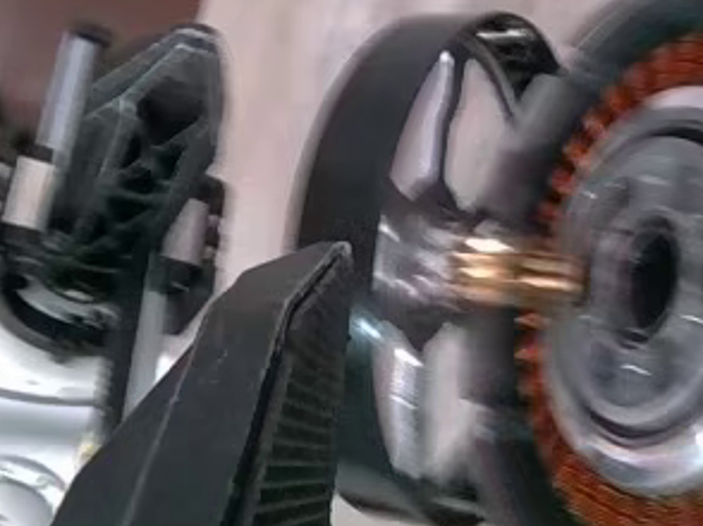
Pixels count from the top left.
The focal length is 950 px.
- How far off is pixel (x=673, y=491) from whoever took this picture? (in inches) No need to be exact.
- 5 inches.
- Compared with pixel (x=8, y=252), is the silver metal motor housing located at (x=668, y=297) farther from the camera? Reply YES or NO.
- NO.
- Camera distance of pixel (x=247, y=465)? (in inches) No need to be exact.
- 3 inches.
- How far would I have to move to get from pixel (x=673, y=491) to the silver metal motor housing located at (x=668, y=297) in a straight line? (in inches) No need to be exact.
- 1 inch.
